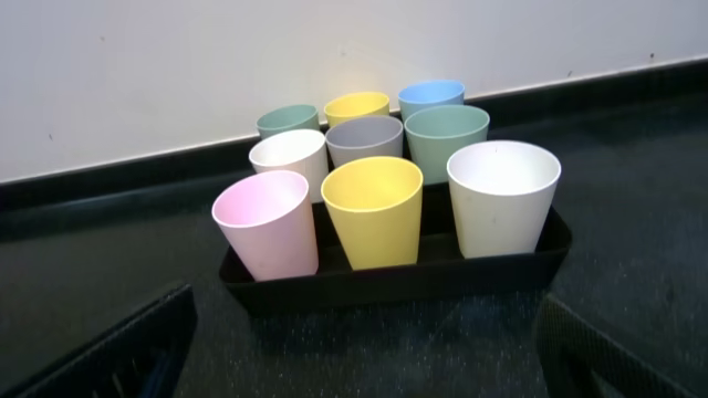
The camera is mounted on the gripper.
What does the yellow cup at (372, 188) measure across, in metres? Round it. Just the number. 0.06
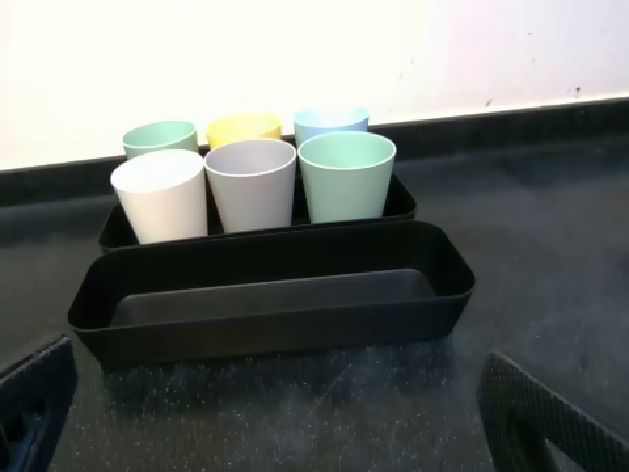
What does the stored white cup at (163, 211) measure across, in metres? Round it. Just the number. 0.06
